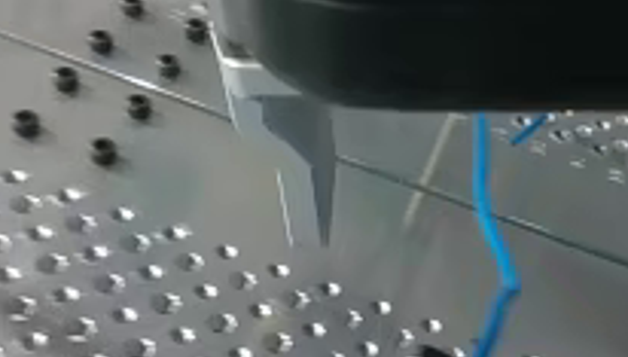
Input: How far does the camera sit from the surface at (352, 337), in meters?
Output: 0.328 m or so.
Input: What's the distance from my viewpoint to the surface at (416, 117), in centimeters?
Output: Its depth is about 42.2 cm.
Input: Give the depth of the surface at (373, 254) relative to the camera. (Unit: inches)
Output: About 14.1 in from the camera.
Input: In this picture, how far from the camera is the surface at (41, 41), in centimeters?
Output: Roughly 40.4 cm.
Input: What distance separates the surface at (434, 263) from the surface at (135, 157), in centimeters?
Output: They're about 12.3 cm apart.
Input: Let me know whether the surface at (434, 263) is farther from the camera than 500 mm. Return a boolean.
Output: false
